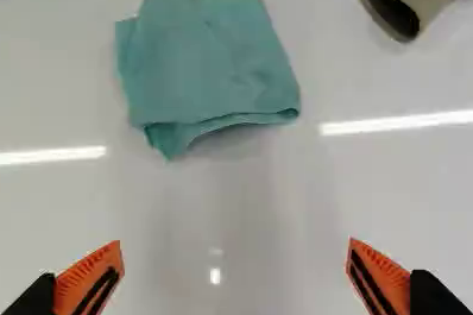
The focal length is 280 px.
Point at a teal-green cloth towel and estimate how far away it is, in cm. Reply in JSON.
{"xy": [202, 61], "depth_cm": 31.3}
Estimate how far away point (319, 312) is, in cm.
29.1
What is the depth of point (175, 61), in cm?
30.9
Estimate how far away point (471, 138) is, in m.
0.33
